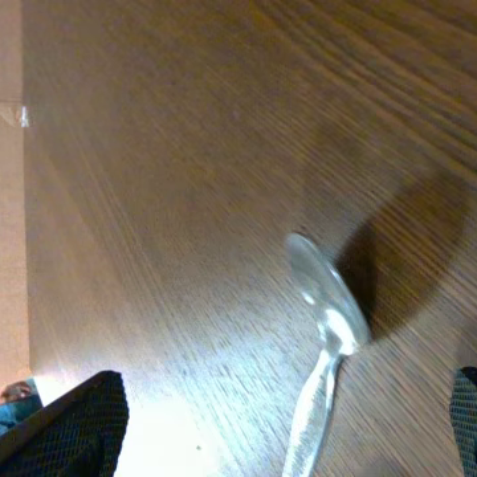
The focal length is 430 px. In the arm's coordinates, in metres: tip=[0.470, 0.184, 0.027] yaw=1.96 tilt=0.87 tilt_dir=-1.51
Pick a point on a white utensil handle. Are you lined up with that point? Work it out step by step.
White utensil handle: at (313, 410)
Where the gripper would land if it went straight down: (379, 348)
Error right in the image ≈ -0.026 m
Error up in the image ≈ -0.032 m
Image right, in the arm's axes = (cos(yaw), sin(yaw)) = (cos(1.96), sin(1.96)) = (-0.379, 0.925)
Image up, in the arm's axes = (-sin(yaw), cos(yaw)) = (-0.925, -0.379)
Move = error right · image right + error up · image up = -0.026 · (-0.379, 0.925) + (-0.032) · (-0.925, -0.379) = (0.039, -0.012) m
Target = tip + move = (0.470, 0.184) + (0.039, -0.012) = (0.509, 0.172) m
Length of the move = √(0.039² + (-0.012)²) = 0.041 m
Lined up (within 0.02 m)? 0.041 ≥ 0.02, so no
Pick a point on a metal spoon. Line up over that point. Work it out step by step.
Metal spoon: at (342, 326)
Where the gripper would land if it went straight down: (379, 348)
Error right in the image ≈ -0.012 m
Error up in the image ≈ 0.003 m
Image right, in the arm's axes = (cos(yaw), sin(yaw)) = (cos(1.96), sin(1.96)) = (-0.379, 0.925)
Image up, in the arm's axes = (-sin(yaw), cos(yaw)) = (-0.925, -0.379)
Move = error right · image right + error up · image up = -0.012 · (-0.379, 0.925) + 0.003 · (-0.925, -0.379) = (0.002, -0.012) m
Target = tip + move = (0.470, 0.184) + (0.002, -0.012) = (0.472, 0.172) m
Length of the move = √(0.002² + (-0.012)²) = 0.012 m
Lined up before moving (within 0.02 m)? 0.012 < 0.02, so yes
